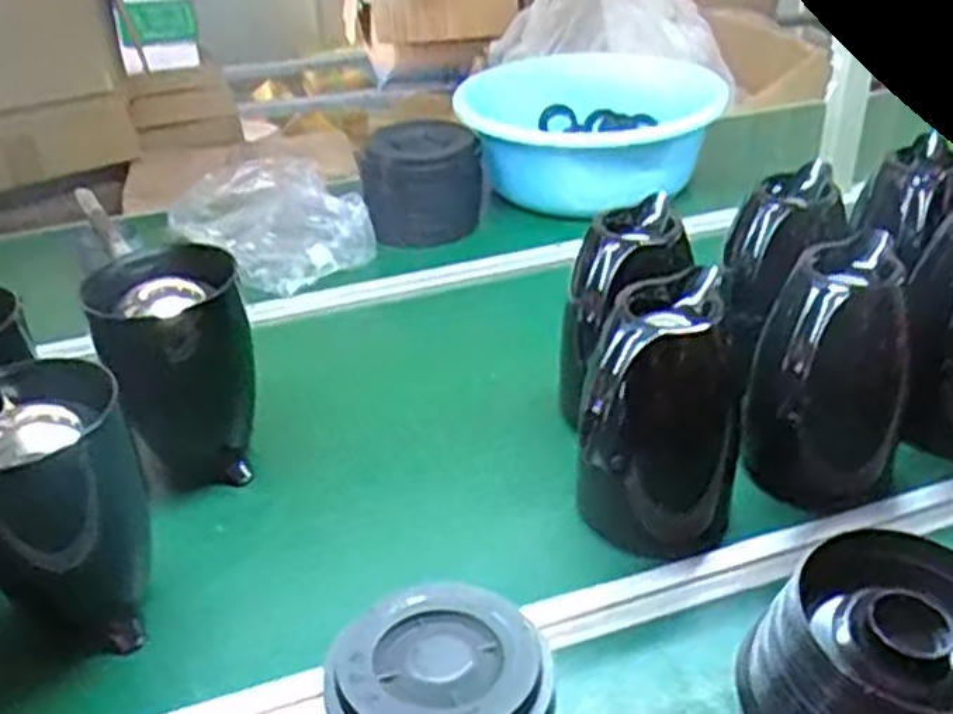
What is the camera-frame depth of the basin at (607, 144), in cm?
135.1
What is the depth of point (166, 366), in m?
0.773
